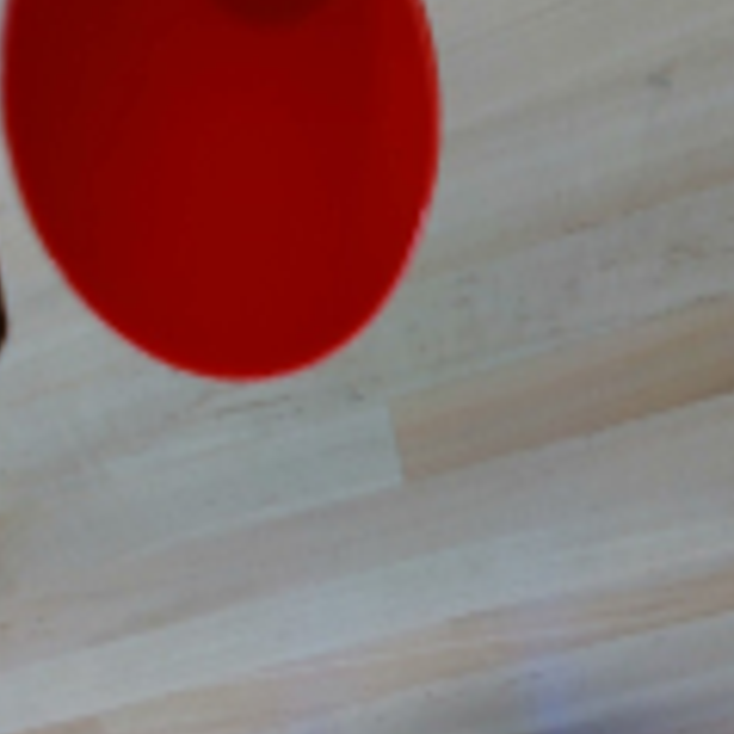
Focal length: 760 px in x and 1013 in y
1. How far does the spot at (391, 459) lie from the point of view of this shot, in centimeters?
29.4 centimeters
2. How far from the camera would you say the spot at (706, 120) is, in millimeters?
226 millimeters
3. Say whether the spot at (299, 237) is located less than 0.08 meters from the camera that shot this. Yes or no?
No
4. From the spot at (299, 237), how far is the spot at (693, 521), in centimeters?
22.6 centimeters
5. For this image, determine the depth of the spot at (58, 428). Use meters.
0.280 meters
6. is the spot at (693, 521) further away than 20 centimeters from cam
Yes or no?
Yes
